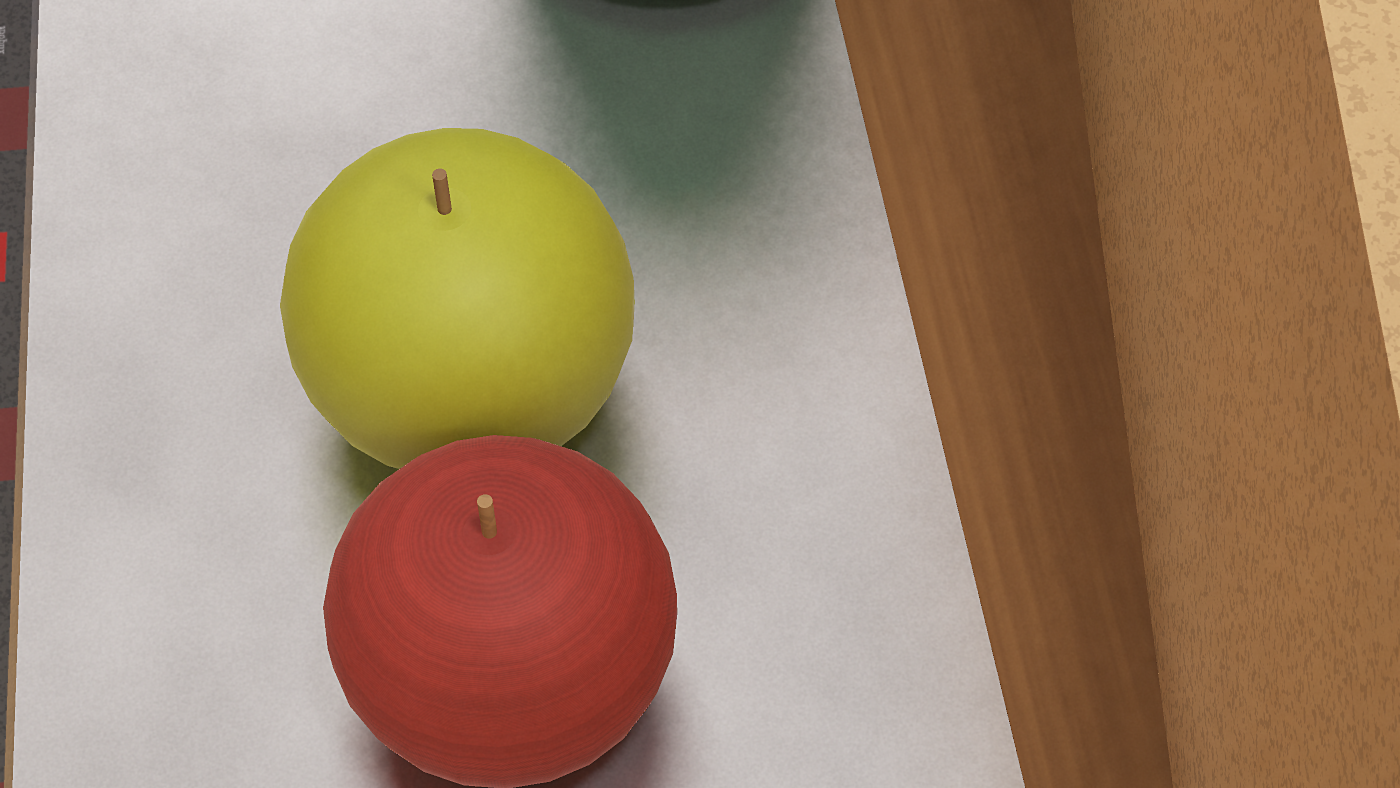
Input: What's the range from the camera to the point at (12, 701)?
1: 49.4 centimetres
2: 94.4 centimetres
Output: 1: 49.4 centimetres
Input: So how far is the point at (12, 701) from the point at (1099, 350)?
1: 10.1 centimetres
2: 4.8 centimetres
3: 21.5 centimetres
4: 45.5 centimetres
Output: 3: 21.5 centimetres
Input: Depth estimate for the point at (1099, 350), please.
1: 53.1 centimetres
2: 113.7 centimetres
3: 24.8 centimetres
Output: 1: 53.1 centimetres
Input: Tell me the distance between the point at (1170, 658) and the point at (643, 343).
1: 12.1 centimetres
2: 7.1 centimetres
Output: 1: 12.1 centimetres
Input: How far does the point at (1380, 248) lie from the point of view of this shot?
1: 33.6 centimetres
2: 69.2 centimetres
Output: 1: 33.6 centimetres
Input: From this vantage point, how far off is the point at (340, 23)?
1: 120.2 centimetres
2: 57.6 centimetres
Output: 2: 57.6 centimetres
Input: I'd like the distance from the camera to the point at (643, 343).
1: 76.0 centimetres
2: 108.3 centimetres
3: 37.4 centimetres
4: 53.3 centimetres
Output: 4: 53.3 centimetres
